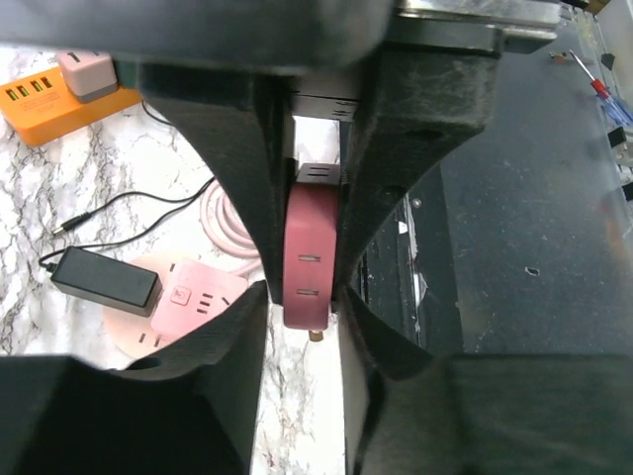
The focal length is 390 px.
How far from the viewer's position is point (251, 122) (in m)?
0.077

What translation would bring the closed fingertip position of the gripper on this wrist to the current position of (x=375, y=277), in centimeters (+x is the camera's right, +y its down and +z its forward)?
(7.2, 2.3, 31.1)

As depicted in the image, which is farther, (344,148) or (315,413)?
(344,148)

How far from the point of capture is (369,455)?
6.1cm

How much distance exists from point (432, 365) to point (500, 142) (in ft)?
2.153

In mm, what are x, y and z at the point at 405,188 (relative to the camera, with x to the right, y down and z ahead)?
(23, -14, 105)

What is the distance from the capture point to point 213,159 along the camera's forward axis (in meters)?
0.097

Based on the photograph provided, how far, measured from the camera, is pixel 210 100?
70 millimetres

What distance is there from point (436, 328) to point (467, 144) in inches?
11.26

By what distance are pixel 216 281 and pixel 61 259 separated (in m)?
0.115

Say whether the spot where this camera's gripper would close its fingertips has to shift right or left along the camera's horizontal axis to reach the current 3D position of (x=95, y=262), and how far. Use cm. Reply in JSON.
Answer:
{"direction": "left", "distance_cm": 16.6}

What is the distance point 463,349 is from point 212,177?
35.5cm

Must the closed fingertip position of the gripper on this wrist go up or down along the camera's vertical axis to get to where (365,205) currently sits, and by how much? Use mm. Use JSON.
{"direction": "up", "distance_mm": 30}

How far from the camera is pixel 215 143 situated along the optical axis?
0.088m

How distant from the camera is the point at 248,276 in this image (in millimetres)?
405

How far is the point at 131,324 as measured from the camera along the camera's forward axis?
1.083 ft

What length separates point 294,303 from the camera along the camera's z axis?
13.6 cm

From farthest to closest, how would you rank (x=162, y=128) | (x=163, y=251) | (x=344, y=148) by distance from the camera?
(x=344, y=148) > (x=162, y=128) > (x=163, y=251)

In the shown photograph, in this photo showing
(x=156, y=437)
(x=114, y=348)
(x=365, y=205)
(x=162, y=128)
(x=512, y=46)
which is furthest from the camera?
(x=162, y=128)

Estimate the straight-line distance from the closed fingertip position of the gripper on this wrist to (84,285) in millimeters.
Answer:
220

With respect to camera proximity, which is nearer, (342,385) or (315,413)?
(342,385)

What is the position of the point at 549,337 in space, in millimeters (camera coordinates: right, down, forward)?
(308, 128, 516)

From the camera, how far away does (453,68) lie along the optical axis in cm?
6.7

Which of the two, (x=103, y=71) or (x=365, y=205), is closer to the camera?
(x=365, y=205)

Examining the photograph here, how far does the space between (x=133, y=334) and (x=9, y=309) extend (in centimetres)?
10.9

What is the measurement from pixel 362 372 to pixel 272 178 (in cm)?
5.9

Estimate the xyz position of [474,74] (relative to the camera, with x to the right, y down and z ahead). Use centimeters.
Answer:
(2.7, -2.9, 6.7)
